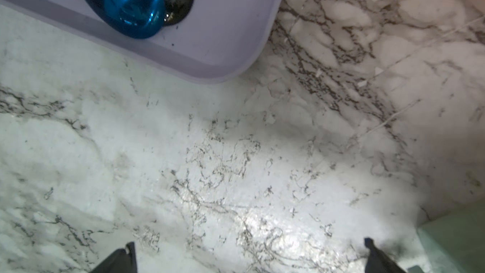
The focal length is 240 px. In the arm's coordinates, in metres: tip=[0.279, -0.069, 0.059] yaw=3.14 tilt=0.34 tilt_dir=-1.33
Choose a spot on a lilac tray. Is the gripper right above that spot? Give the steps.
Lilac tray: at (226, 16)
Spot straight below the gripper: (250, 197)
Error right in the image ~ -0.013 m
Error up in the image ~ 0.100 m
Image right, in the arm's axes = (cos(yaw), sin(yaw)) = (cos(3.14), sin(3.14)) = (-1.000, 0.002)
Image up, in the arm's axes = (-sin(yaw), cos(yaw)) = (-0.002, -1.000)
Move = error right * image right + error up * image up = -0.013 * (-1.000, 0.002) + 0.100 * (-0.002, -1.000) = (0.013, -0.100) m
New position = tip + move = (0.279, -0.069) + (0.013, -0.100) = (0.292, -0.169) m
Distance to move = sqrt(0.013**2 + (-0.100)**2) = 0.101 m
Lined up (within 0.02 m)? 0.101 >= 0.02, so no
